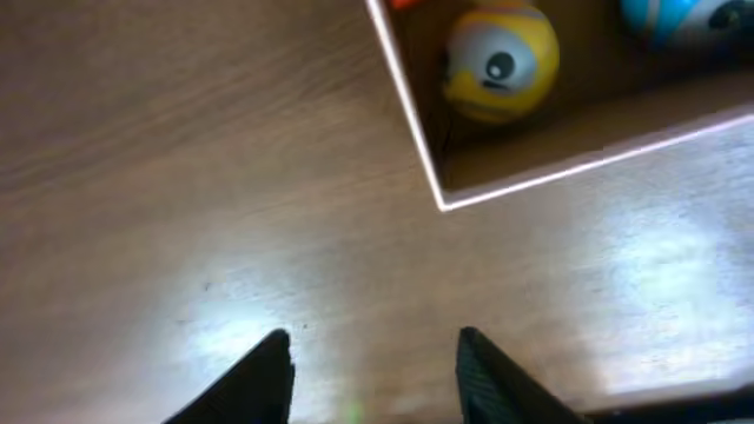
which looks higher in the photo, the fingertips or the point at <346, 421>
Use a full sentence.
In the photo, the fingertips appear higher than the point at <346, 421>.
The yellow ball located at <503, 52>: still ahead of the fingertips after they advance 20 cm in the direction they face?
No
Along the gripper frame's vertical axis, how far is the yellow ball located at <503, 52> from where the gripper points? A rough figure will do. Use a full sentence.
According to the wrist camera, the yellow ball located at <503, 52> sits relative to the claw's center line at 6 cm up.
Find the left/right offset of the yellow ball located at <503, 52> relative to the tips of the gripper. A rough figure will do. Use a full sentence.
The lateral offset of the yellow ball located at <503, 52> from the gripper fingertips is 6 cm right.
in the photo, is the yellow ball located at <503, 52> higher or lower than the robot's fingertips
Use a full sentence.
In the photo, the yellow ball located at <503, 52> appears higher than the robot's fingertips.
